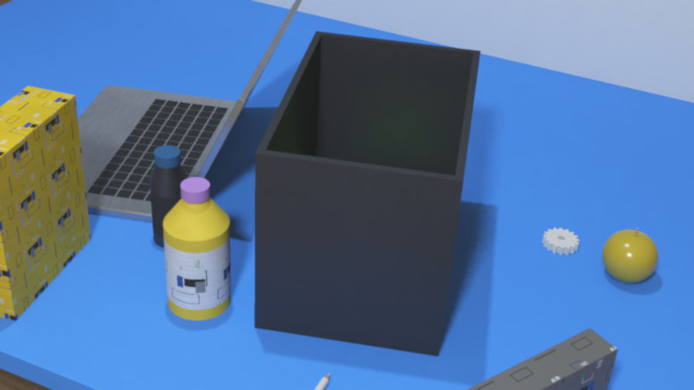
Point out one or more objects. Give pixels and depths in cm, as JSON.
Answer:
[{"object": "gear", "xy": [561, 241], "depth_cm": 120.2}, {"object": "laptop", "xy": [148, 125], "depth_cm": 138.3}, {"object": "bottle", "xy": [165, 186], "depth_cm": 111.5}]

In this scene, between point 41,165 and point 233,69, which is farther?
point 233,69

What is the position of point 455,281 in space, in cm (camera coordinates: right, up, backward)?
(12.7, -10.1, -113.9)

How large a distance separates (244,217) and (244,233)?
0.116 feet

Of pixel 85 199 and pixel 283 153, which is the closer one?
pixel 283 153

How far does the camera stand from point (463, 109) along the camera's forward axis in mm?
1194

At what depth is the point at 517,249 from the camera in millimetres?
1200

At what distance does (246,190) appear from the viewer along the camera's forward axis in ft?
4.191

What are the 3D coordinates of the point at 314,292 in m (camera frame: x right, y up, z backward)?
(-0.033, -0.101, -1.011)

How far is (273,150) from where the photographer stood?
974 mm

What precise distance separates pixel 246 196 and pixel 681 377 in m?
0.572

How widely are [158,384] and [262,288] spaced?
14.4 centimetres

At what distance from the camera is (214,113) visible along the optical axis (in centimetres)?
142.2

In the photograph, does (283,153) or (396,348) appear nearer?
(283,153)

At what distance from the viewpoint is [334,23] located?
1.755 m

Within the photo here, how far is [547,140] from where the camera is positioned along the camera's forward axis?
1435 millimetres

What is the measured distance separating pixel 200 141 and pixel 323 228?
0.439 metres

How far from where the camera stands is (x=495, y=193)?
1306 millimetres
